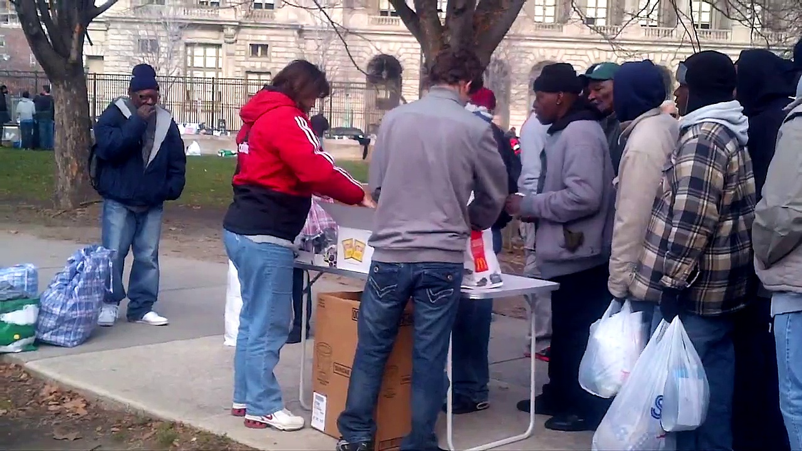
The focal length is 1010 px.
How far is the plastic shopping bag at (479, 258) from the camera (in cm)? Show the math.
Edge pixels: (482, 230), (482, 289)
Physical size: about 28.3 cm
Size in pixels = 289 - 230 = 59 px
Depth = focal length * physical size / size in pixels = 1010 * 28.3 / 59 = 484.5 cm
